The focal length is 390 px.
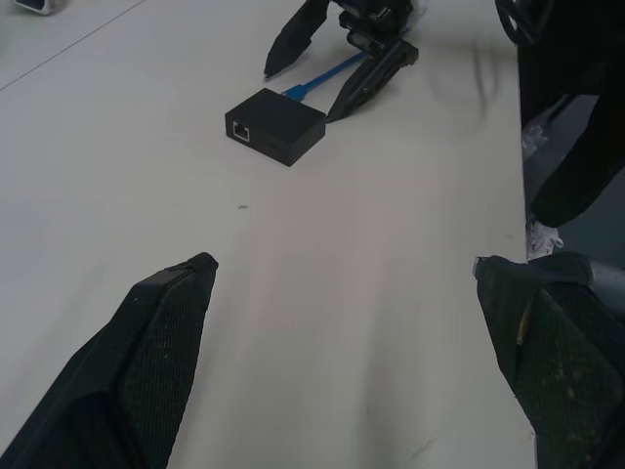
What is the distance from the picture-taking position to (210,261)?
10.3 centimetres

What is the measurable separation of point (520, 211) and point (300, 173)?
140mm

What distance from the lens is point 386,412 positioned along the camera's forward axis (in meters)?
0.16

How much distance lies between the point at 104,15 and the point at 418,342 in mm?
404

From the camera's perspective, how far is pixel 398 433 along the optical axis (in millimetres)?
157

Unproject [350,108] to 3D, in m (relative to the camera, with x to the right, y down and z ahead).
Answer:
(0.027, -0.093, 0.282)

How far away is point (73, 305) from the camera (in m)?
0.18

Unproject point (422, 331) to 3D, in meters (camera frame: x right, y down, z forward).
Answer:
(0.053, 0.046, 0.185)

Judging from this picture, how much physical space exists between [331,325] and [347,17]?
23.8 centimetres

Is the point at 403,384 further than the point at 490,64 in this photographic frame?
No

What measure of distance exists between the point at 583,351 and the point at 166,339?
0.07 metres

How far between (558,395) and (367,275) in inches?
5.35

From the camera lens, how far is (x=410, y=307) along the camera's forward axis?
7.56 inches

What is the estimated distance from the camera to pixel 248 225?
0.723ft

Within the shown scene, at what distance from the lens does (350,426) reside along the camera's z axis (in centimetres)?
15.7

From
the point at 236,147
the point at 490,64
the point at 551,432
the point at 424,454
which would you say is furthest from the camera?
the point at 490,64

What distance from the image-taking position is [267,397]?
16.0 centimetres

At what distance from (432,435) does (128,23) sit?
1.342 feet

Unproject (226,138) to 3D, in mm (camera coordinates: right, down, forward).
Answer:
(-60, -68, 267)

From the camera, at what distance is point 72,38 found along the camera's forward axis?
33.5 centimetres

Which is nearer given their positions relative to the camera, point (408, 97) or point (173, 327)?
point (173, 327)

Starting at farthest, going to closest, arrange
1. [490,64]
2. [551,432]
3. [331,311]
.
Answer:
[490,64] > [331,311] > [551,432]

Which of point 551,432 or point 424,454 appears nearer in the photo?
point 551,432
